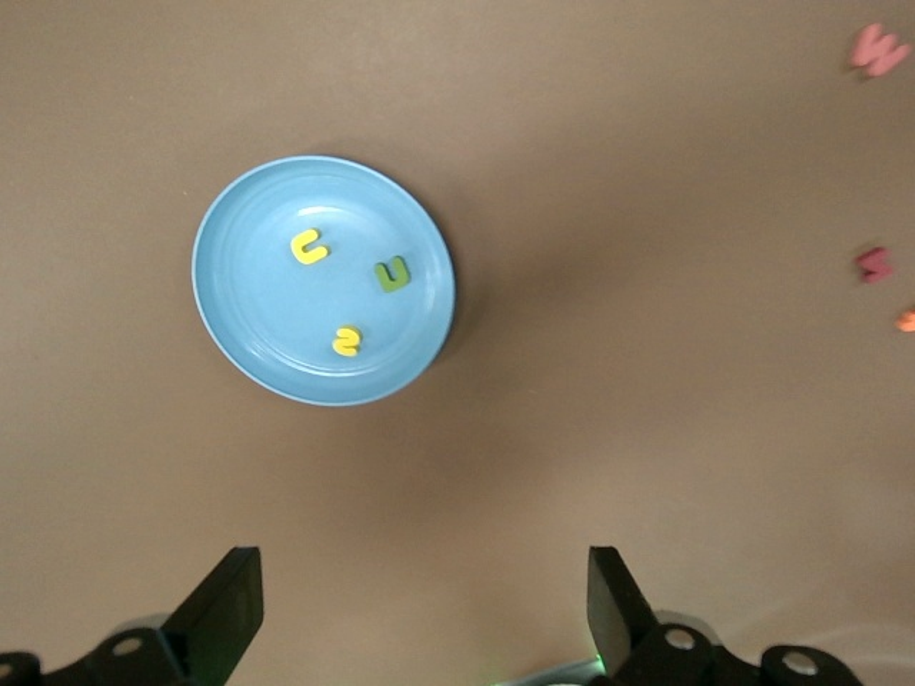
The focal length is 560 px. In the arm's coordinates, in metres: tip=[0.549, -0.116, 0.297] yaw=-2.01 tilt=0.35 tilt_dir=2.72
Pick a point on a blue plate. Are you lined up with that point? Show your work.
Blue plate: pixel (278, 300)
Spot straight below the gripper: (444, 275)
Error right in the picture ≈ -0.133 m
Error up in the picture ≈ -0.022 m
Picture right, in the arm's axes = (cos(yaw), sin(yaw)) = (cos(-2.01), sin(-2.01)) = (-0.425, -0.905)
Picture up, in the arm's axes = (-sin(yaw), cos(yaw)) = (0.905, -0.425)
Move = error right × picture right + error up × picture up = -0.133 × (-0.425, -0.905) + (-0.022) × (0.905, -0.425) = (0.037, 0.130) m
Target = tip + move = (0.549, -0.116) + (0.037, 0.130) = (0.586, 0.014) m
Length of the move = √(0.037² + 0.130²) = 0.135 m
Lined up (within 0.02 m)? 0.135 ≥ 0.02, so no
